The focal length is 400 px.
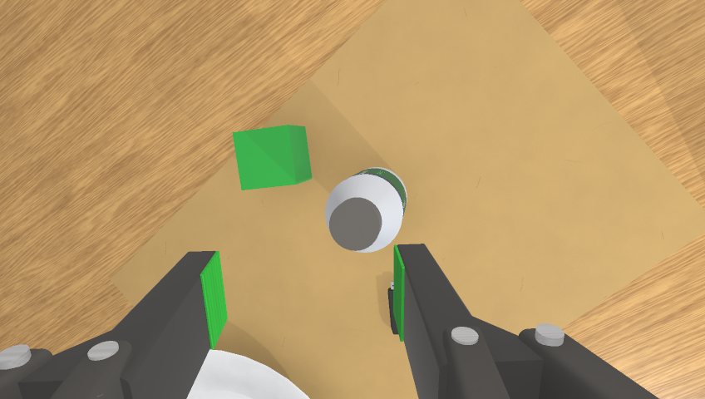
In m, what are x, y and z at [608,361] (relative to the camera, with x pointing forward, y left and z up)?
(0.337, -0.214, -0.135)

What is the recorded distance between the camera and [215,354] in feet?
1.220

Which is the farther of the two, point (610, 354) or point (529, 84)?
point (610, 354)

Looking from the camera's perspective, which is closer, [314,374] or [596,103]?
[596,103]

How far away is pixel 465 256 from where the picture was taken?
0.343 meters

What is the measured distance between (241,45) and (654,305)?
404 mm

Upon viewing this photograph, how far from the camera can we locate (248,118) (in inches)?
14.15

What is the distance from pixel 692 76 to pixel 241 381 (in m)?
0.453

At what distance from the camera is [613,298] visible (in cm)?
32.9

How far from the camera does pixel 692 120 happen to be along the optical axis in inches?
11.85

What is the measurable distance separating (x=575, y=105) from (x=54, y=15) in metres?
0.464

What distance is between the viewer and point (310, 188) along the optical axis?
1.172 ft

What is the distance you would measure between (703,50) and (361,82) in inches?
9.89

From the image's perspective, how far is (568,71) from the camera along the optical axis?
1.012 feet

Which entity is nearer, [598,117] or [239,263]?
[598,117]

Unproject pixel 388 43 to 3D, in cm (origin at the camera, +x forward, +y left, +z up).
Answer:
(32.8, -2.9, 12.6)

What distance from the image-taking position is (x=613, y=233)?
12.61 inches
